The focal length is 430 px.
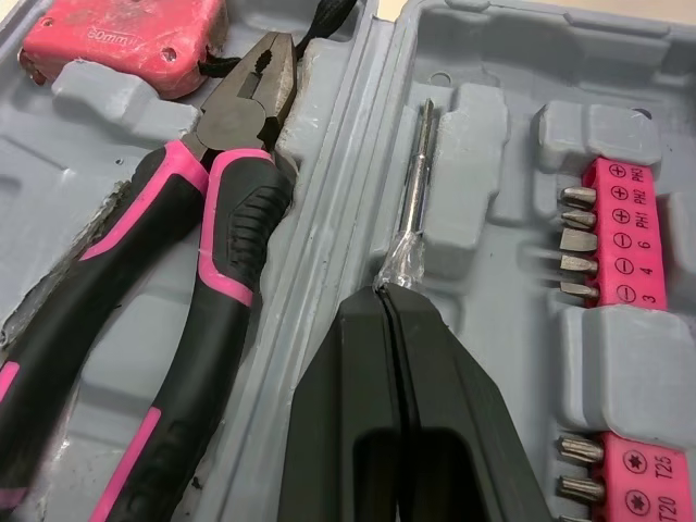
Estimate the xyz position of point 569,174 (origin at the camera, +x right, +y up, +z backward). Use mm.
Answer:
(68, 27, -127)

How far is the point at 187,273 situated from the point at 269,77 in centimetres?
6.6

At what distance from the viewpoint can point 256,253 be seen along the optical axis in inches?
4.14

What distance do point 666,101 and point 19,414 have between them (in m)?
0.206

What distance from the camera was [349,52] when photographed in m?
0.138

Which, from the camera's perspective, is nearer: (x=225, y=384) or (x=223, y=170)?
(x=225, y=384)

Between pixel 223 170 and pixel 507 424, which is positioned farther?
pixel 223 170

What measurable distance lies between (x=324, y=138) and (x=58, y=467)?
4.07 inches

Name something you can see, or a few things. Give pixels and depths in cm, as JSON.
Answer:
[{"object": "thin screwdriver", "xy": [415, 185], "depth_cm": 11.3}]

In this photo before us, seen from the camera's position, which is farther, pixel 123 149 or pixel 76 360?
pixel 123 149

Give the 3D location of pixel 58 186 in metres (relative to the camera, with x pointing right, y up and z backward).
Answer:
(-0.081, 0.022, -0.120)

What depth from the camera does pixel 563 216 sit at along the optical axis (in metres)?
0.118

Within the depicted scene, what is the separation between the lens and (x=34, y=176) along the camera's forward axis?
0.122 m

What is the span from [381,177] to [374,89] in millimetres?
35

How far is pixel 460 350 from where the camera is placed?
71mm

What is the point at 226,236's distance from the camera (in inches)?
4.10

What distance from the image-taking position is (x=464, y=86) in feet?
0.431

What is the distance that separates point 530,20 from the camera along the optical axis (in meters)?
0.142
